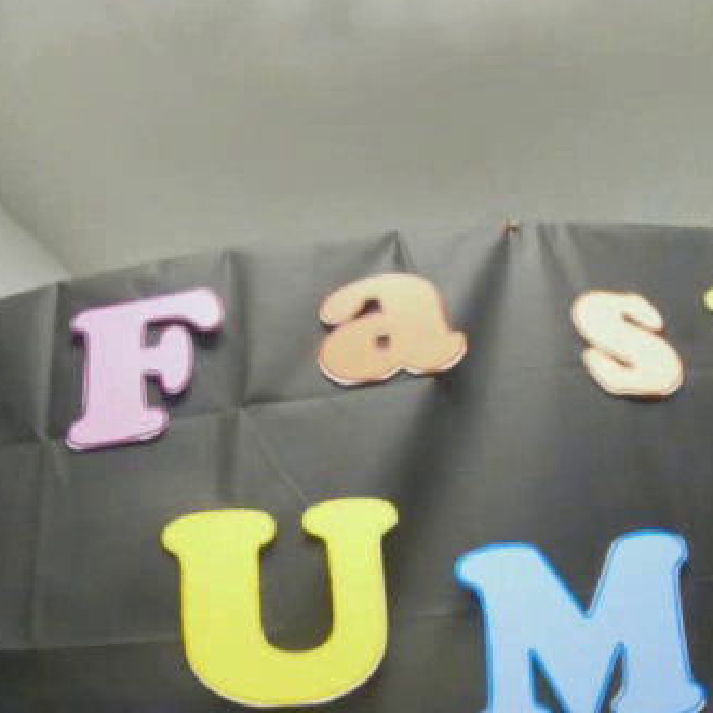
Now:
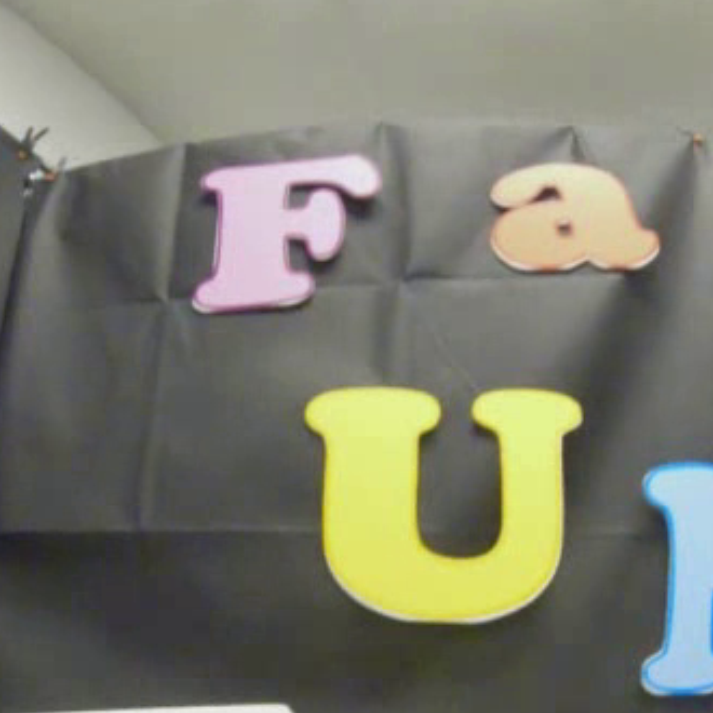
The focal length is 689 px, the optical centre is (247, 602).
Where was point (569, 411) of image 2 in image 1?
[386, 514]
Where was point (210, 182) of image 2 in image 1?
[79, 323]
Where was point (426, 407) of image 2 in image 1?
[263, 523]
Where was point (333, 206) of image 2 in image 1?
[183, 340]
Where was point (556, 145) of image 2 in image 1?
[380, 254]
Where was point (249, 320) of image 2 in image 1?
[114, 454]
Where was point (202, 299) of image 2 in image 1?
[74, 438]
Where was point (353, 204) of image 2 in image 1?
[200, 336]
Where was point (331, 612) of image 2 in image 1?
[199, 704]
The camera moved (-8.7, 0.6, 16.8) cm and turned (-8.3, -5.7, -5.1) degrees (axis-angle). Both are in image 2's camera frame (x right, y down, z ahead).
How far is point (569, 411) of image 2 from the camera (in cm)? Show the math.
Same point in image 1: (386, 514)
Lens distortion: too large to triangulate
Depth ≈ 78.5 cm
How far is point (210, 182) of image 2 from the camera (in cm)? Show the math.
Same point in image 1: (79, 323)
Lens distortion: too large to triangulate
Depth ≈ 101.4 cm
